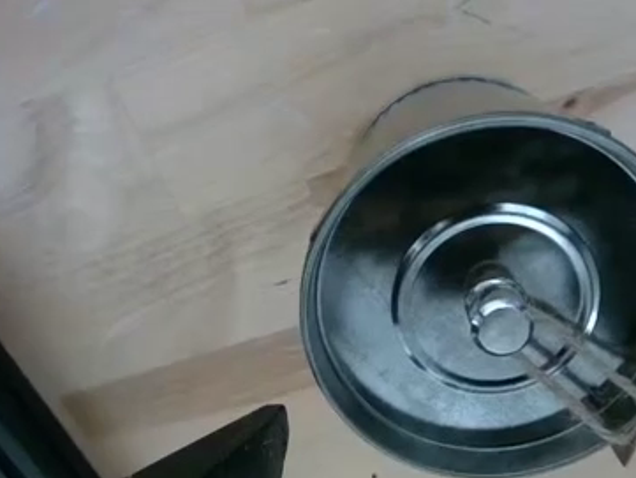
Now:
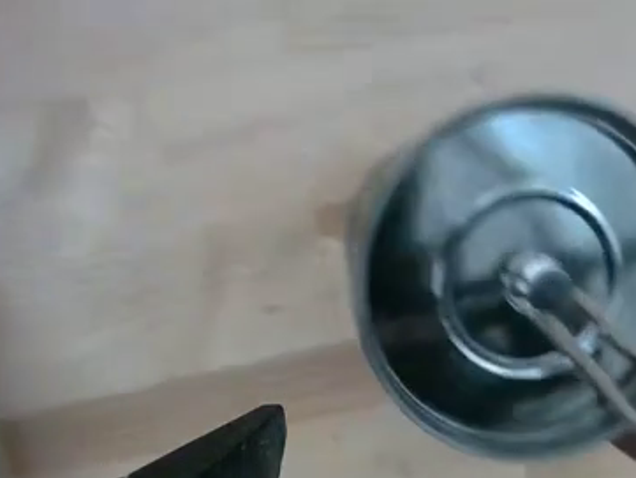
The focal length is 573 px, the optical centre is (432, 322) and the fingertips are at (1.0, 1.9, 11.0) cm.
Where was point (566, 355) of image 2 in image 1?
[535, 378]
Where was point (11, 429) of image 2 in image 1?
[75, 403]
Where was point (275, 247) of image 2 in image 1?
[275, 223]
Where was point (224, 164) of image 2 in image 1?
[208, 145]
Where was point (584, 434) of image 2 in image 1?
[564, 451]
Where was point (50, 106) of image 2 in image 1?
[29, 105]
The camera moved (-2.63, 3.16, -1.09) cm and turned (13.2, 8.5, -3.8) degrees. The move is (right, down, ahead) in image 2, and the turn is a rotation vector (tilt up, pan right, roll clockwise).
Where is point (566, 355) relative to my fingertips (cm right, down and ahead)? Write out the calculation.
Same point in image 1: (535, 378)
Lens distortion: small
Corrected for the turn = (535, 378) rotated by (-13.2, -8.5, 3.8) degrees = (443, 519)
Shift in y = 519 - 355 = 164 px
Pixels from centre = 519 - 322 = 197 px
Depth = (focal length * move down - pixels from centre * move ahead) / shift = (573 * 3.16 - 197 * (-1.09)) / 164 = (1810.68 - (-214.73)) / 164 = 2025.41 / 164 = 12.4 cm
Right of the camera = (x - centre x) * depth / focal length = (566 - 432) * 12.4 / 573 = 2.9 cm
Down from the camera = (y - centre y) * depth / focal length = (355 - 322) * 12.4 / 573 = 0.7 cm
Offset = (right, down, depth) - fingertips = (2.9, 0.7, 12.4) - (1.0, 1.9, 11.0) = (1.9, -1.2, 1.4) cm
Between the fingers? no
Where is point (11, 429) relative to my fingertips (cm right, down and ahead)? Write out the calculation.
Same point in image 1: (75, 403)
Lens distortion: small
Corrected for the turn = (75, 403) rotated by (-13.2, -8.5, 3.8) degrees = (-95, 532)
Shift in x = -95 - 11 = -106 px
Pixels from centre = -95 - 432 = -527 px
Depth = (focal length * move right - pixels from centre * move ahead) / shift = (573 * (-2.63) - (-527) * (-1.09)) / (-106) = (-1506.99 - 574.43) / (-106) = -2081.42 / (-106) = 19.6 cm
Right of the camera: about -14.6 cm
Down from the camera: about 3.7 cm
Offset = (right, down, depth) - fingertips = (-14.6, 3.7, 19.6) - (1.0, 1.9, 11.0) = (-15.6, 1.8, 8.6) cm
Between the fingers? no
